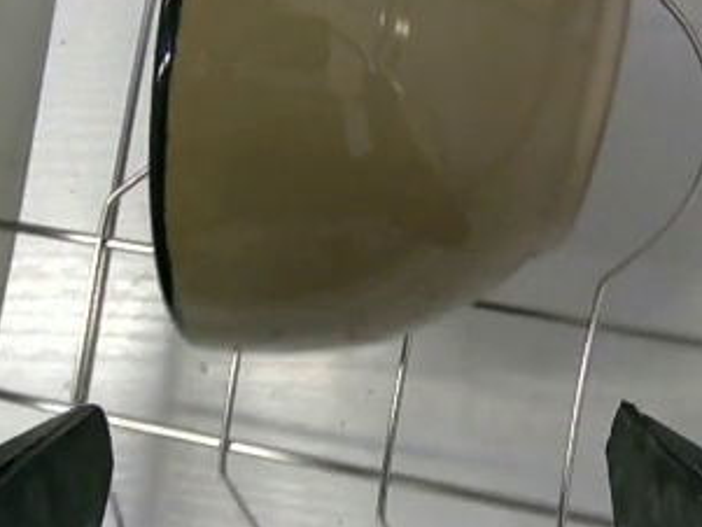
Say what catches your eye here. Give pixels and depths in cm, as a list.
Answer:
- tan bowl (369, 43): 11.6 cm

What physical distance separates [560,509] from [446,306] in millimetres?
106

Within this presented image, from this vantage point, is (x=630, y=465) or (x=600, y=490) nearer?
(x=630, y=465)

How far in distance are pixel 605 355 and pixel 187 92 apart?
0.157 meters

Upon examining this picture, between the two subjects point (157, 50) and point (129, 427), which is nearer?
point (157, 50)

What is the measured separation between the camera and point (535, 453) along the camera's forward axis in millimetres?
238

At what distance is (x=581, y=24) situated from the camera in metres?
0.135

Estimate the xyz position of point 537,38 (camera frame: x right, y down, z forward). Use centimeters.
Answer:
(2.6, -3.1, 12.8)

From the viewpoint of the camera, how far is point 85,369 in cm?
26.6

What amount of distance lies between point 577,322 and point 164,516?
12.7 cm

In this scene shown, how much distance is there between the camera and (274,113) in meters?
0.116

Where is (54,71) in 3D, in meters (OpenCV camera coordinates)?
(-0.088, -0.057, 0.280)

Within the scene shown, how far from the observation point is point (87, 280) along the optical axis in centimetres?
27.1

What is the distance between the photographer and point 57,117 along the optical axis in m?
0.278

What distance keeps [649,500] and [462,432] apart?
0.399 feet

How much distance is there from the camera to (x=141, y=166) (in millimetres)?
270

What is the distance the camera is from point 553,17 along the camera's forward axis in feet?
0.426

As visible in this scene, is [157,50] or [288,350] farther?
[288,350]
